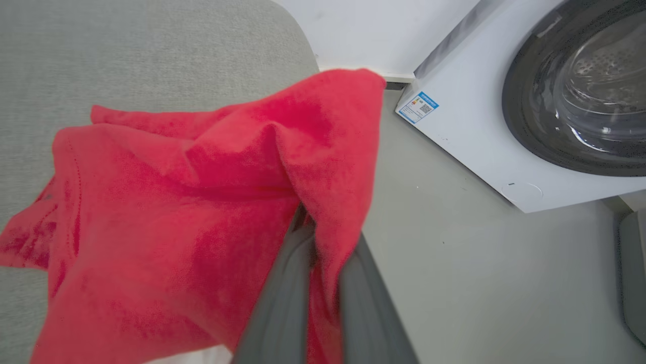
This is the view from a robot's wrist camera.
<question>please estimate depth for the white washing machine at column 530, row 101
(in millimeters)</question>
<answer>about 550 millimeters</answer>
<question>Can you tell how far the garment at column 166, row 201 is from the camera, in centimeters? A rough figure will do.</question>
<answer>about 15 centimeters</answer>
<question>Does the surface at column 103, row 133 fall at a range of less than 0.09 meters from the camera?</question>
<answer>no</answer>
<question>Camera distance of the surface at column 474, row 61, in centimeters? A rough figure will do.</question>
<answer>about 59 centimeters</answer>
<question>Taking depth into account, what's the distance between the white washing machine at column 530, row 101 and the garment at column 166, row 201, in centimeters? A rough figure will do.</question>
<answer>about 72 centimeters</answer>
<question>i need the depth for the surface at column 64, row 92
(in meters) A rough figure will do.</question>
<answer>about 0.18 meters</answer>
